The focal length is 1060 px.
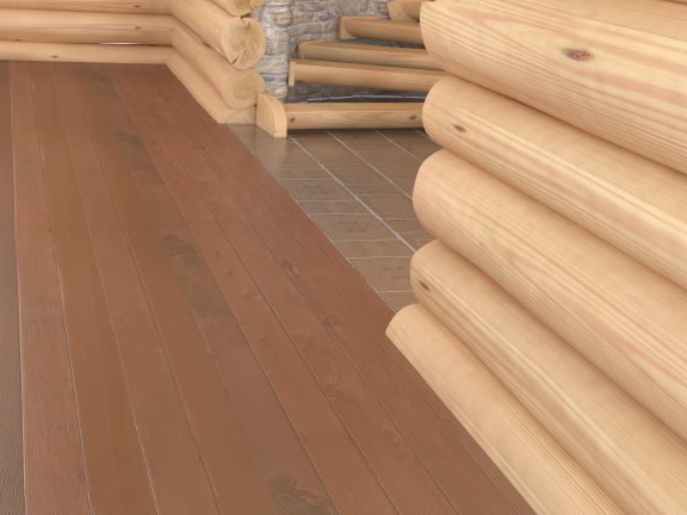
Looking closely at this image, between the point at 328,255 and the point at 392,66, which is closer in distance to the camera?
the point at 328,255

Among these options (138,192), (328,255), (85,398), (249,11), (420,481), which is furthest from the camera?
(249,11)

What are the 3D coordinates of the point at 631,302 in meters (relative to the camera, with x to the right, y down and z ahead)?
(0.83, 0.13, 3.08)

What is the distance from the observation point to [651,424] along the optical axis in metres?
3.13

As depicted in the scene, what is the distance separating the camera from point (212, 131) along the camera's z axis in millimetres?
8547

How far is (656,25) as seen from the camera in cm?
298

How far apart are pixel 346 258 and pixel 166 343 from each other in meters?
1.52

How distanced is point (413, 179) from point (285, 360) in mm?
3324

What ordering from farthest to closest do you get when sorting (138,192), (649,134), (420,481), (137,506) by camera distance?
(138,192) > (420,481) > (137,506) > (649,134)

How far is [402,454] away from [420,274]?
108 cm

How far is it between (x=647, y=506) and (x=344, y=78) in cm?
667

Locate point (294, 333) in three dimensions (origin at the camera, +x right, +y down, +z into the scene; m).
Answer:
(-0.22, 0.34, 4.74)

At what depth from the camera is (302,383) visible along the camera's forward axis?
4260mm

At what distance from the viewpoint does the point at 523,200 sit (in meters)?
3.84

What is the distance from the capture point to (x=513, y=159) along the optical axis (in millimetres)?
3748

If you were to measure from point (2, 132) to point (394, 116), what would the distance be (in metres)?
3.15

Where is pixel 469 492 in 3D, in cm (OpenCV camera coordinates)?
(42, 79, 355)

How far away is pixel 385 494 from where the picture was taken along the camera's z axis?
138 inches

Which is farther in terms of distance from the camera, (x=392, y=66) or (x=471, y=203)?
(x=392, y=66)

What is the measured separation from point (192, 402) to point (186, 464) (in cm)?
47

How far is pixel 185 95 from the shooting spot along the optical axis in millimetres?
9924

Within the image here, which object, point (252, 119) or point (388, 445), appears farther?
point (252, 119)

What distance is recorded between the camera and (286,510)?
3.36m
